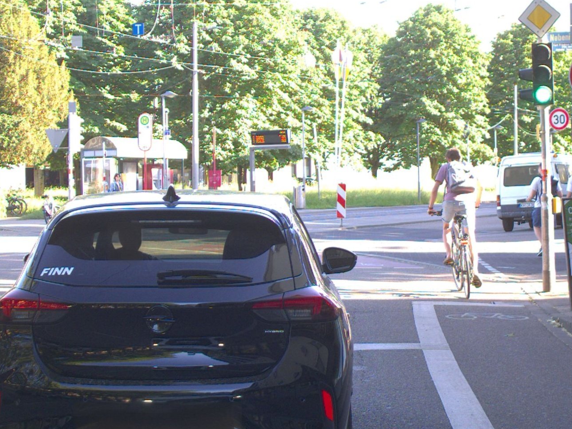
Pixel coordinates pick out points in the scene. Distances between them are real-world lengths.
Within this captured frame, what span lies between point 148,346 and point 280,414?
0.62 metres

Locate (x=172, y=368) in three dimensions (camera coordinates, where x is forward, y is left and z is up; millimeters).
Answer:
(6477, 485, -650)

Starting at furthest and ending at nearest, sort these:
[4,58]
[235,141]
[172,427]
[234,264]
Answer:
[235,141], [4,58], [234,264], [172,427]

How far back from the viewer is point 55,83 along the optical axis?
62645mm

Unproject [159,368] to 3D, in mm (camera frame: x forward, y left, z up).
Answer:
(6397, 531, -641)

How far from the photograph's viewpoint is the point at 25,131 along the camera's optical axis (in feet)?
205

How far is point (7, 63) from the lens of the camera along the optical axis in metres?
64.8

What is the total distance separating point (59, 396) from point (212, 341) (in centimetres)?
74

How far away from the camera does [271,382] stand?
645 cm

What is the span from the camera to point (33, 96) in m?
61.9

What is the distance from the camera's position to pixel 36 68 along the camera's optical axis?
2440 inches

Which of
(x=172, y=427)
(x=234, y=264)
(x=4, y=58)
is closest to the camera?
(x=172, y=427)

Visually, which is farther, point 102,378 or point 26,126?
point 26,126

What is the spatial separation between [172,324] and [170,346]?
104 millimetres

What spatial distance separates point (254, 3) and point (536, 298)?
55925mm

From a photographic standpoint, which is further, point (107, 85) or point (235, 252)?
point (107, 85)

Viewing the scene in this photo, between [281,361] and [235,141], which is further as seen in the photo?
[235,141]

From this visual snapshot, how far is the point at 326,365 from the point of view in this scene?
6.55 metres

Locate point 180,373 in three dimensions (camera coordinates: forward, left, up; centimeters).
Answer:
(649, 45, -67)

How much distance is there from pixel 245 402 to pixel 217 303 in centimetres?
44

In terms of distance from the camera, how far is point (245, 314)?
21.0ft

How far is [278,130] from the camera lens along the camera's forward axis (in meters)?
76.6

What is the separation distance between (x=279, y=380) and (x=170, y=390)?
46cm
